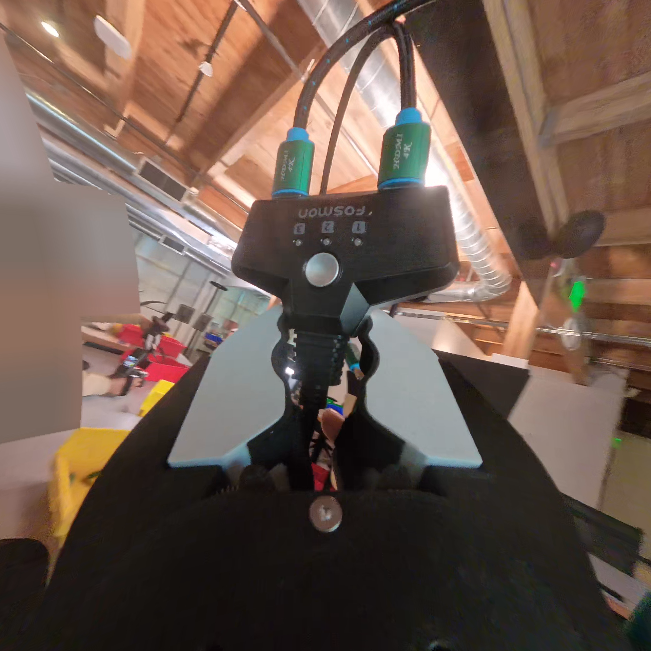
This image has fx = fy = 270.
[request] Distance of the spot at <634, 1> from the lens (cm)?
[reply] 140.6 centimetres.
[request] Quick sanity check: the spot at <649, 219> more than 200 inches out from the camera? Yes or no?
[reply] No.
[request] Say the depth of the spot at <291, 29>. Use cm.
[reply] 215.6 centimetres.
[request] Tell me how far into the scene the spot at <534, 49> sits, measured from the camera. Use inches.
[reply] 67.5 inches.
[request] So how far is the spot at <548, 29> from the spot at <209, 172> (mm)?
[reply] 3856 millimetres.
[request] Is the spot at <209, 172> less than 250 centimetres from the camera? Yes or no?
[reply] No.
